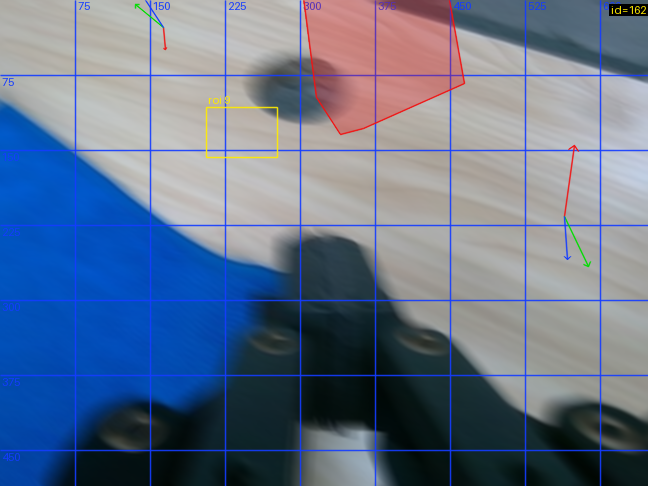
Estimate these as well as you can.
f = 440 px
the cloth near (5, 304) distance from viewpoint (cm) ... 16.8
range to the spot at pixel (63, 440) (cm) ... 14.6
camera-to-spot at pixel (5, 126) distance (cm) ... 21.1
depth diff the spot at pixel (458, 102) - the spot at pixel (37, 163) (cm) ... 3.3
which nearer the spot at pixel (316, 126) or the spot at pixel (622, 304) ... spot at pixel (622, 304)
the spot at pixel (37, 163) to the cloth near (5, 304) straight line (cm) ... 7.4
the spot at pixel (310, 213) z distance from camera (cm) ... 19.8
